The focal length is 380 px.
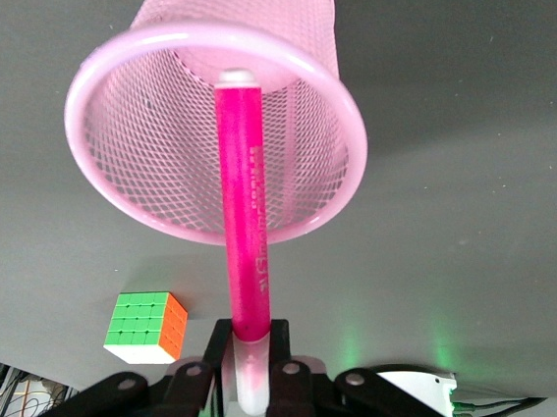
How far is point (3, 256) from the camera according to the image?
36.1 cm

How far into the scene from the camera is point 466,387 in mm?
662

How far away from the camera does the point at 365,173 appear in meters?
0.254

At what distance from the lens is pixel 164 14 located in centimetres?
9.4

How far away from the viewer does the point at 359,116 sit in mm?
101

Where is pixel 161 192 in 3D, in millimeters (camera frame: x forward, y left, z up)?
(148, 46, 6)

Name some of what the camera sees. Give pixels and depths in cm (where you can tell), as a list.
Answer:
- magenta-pink marker (246,221): 12.3 cm
- pale-pink mesh-walled cup (138,132)

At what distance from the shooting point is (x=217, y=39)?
0.083m

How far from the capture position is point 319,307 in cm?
42.3

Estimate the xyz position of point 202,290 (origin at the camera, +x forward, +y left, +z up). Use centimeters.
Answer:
(40.4, 8.1, -8.8)

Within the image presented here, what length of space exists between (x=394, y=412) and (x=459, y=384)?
2.215ft

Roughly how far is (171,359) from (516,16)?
412mm

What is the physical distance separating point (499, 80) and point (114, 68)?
18.9 cm

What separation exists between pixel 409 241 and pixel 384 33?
0.184 meters

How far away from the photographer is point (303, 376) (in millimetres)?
114

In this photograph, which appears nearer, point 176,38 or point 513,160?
point 176,38

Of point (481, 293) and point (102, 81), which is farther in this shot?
point (481, 293)

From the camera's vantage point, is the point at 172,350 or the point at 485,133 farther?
the point at 172,350
